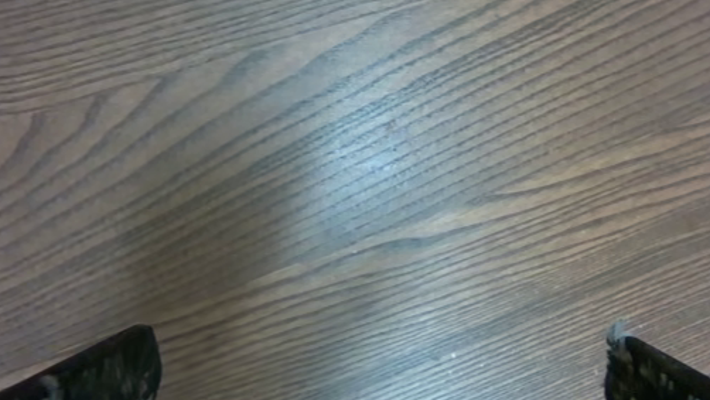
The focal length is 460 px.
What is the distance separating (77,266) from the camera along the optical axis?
0.820ft

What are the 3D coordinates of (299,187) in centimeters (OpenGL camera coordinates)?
(-3.1, 0.7, -26.0)

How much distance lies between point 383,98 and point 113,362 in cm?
20.9

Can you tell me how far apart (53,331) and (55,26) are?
0.157m

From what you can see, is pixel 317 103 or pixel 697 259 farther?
pixel 697 259

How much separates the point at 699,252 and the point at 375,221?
222mm

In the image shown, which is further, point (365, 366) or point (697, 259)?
point (697, 259)

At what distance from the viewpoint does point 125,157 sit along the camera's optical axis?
0.821ft

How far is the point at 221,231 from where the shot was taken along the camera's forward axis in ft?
0.843

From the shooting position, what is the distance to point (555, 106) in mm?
275

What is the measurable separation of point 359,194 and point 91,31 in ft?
0.538

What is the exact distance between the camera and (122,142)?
250 mm

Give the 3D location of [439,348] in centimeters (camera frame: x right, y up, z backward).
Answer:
(5.1, -8.9, -27.3)

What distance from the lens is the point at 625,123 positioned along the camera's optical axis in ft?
0.921

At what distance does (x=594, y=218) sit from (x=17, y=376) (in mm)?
336

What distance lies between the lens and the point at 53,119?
0.246 m

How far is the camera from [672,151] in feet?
0.936

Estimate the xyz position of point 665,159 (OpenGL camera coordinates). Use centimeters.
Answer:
(20.4, 2.7, -28.5)

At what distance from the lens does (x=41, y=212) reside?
0.247 meters

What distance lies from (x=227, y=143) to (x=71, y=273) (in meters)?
0.104
